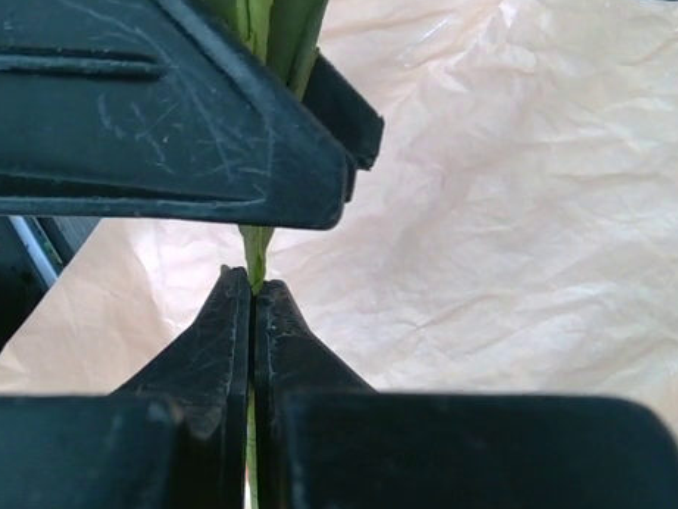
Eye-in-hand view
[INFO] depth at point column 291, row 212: 104 mm
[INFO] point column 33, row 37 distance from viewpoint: 97 mm
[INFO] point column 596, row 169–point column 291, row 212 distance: 288 mm
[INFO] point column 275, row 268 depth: 386 mm
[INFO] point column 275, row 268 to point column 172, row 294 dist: 71 mm
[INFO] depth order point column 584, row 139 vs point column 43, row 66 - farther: point column 584, row 139
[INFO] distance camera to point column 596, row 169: 351 mm
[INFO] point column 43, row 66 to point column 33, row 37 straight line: 6 mm
